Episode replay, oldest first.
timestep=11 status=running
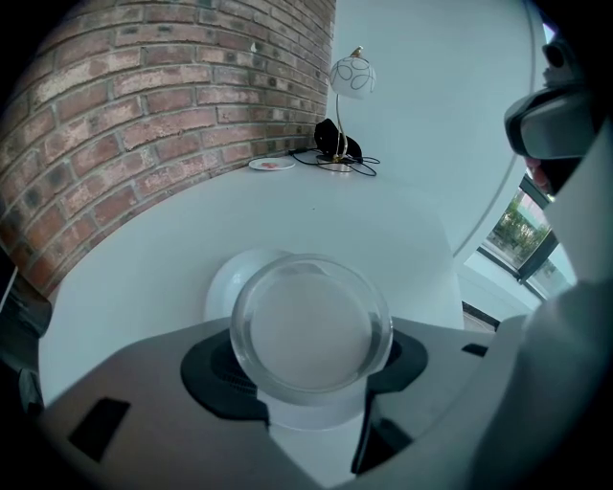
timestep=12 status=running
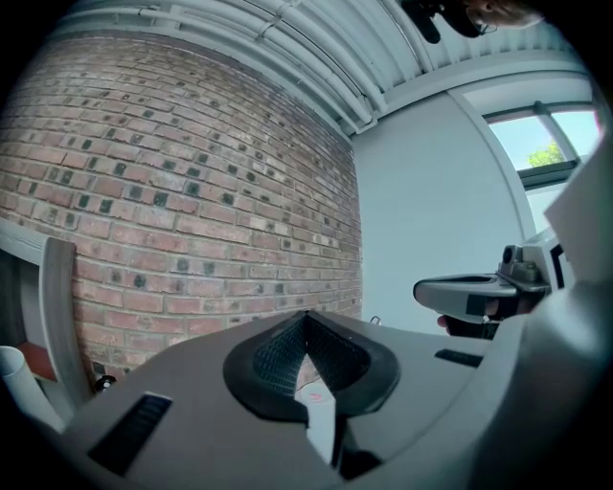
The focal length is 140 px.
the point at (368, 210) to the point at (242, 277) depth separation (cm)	61.1
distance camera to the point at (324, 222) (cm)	76.4
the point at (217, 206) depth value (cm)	40.9
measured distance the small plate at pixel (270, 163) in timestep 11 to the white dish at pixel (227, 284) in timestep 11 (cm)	43.2
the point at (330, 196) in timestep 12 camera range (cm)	83.2
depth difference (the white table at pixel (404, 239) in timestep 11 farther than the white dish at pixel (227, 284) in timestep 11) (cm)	8.9
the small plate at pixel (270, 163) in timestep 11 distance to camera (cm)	43.3
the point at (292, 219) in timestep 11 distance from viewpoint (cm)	23.4
